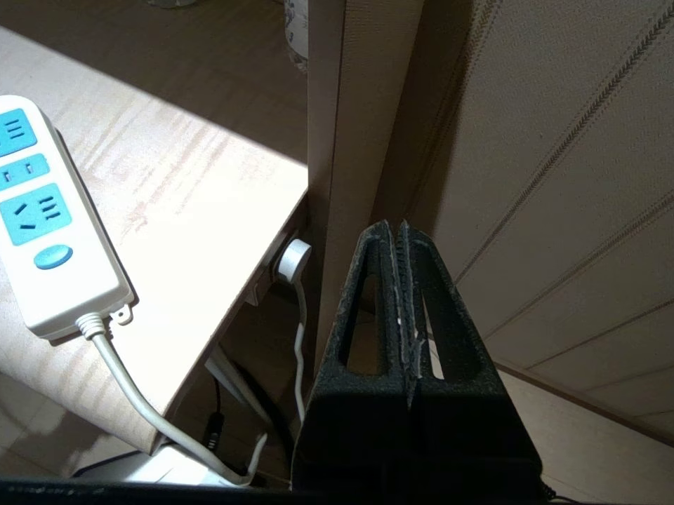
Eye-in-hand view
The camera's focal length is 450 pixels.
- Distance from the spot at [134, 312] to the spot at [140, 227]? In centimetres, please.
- 6.0 cm
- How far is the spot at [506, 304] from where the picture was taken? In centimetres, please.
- 86.2 cm
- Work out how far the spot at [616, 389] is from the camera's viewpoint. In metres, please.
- 0.942 m
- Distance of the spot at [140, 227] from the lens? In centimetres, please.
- 31.4 cm
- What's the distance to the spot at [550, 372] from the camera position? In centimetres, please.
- 102.6 cm
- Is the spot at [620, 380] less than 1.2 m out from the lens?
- yes
